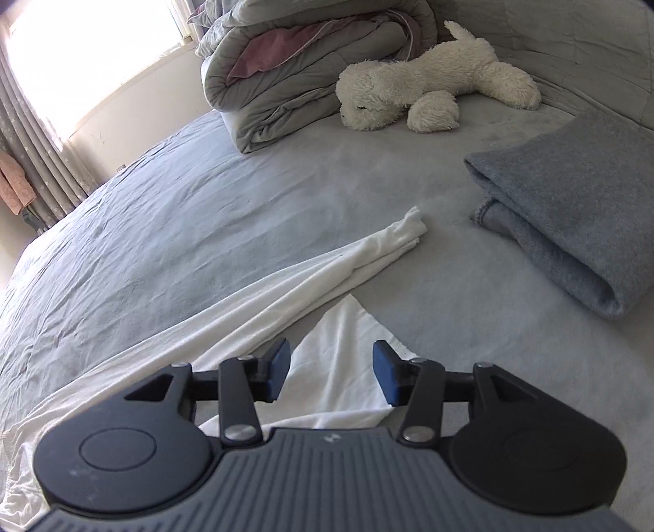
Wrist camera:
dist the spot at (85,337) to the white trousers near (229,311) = 29 cm.
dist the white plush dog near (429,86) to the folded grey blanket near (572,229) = 33 cm.
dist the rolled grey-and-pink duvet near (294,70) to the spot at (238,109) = 14 cm.
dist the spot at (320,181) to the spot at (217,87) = 32 cm.
